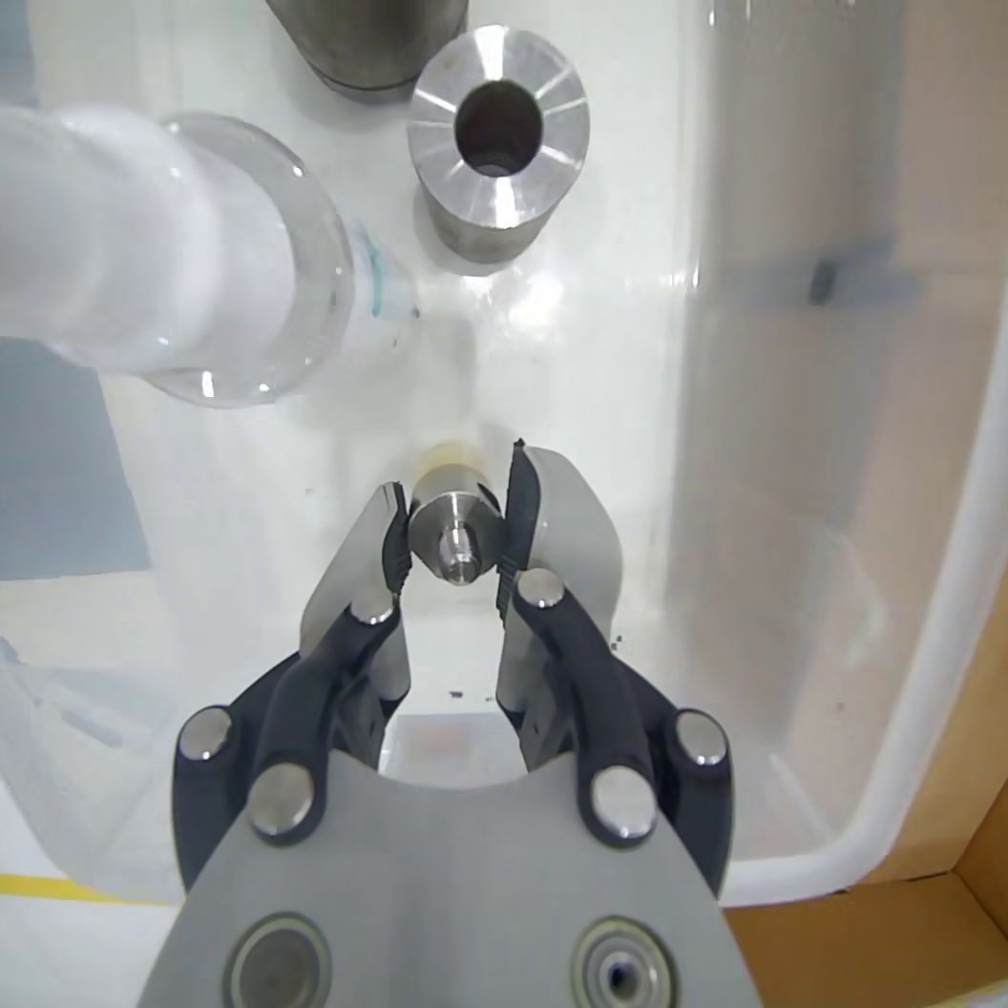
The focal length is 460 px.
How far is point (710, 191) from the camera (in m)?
0.14
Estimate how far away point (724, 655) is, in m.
0.15
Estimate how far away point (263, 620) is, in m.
0.19
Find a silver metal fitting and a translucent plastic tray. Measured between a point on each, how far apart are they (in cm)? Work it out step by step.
Silver metal fitting: pixel (499, 116), depth ≈ 9.6 cm
Translucent plastic tray: pixel (787, 316), depth ≈ 10.8 cm
Offset across the image ≈ 8.1 cm
Depth offset = 10.8 − 9.6 = 1.2 cm
Distance = √(offset across the image² + depth offset²) = √(8.1² + 1.2²) = 8.2 cm
